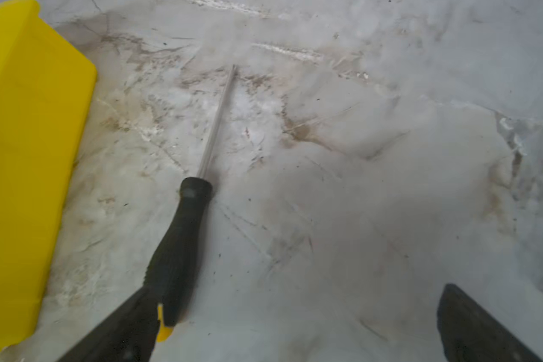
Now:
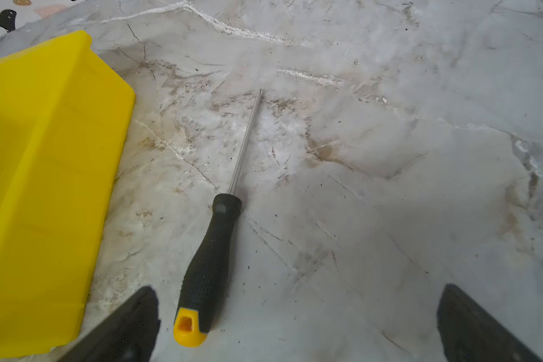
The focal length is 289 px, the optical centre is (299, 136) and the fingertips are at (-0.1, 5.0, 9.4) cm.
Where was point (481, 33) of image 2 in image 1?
[467, 5]
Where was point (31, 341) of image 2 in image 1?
out of view
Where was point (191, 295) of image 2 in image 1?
[156, 287]
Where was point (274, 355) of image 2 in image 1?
[246, 347]
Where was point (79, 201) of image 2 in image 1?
[31, 187]
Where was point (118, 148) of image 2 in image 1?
[78, 129]
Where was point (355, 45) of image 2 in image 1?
[335, 18]
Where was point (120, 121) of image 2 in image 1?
[80, 100]
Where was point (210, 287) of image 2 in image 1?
[176, 278]
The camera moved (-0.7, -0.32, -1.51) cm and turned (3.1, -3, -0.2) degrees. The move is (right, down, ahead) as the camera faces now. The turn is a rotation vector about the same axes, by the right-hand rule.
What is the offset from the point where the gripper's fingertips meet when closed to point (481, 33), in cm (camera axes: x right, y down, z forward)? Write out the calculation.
Same point in image 1: (467, 5)
Lens distortion: small, but non-square pixels can throw off triangulation
Depth by eye ~ 23.8 cm
Right of the camera ~ 15.1 cm
Down from the camera ~ -8.0 cm
Offset = (right, down, depth) - fingertips = (15.1, -8.0, 23.8) - (-0.1, 5.0, 9.4) = (15.2, -13.0, 14.4) cm
If I closed now, would that point be between the fingertips? no
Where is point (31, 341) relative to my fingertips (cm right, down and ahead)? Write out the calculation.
Same point in image 1: out of view, so can't triangulate
Depth by eye ~ 18.0 cm
Right of the camera ~ -16.7 cm
Down from the camera ~ 12.0 cm
Offset = (right, down, depth) - fingertips = (-16.7, 12.0, 18.0) - (-0.1, 5.0, 9.4) = (-16.6, 7.0, 8.6) cm
If I closed now, would that point be between the fingertips? no
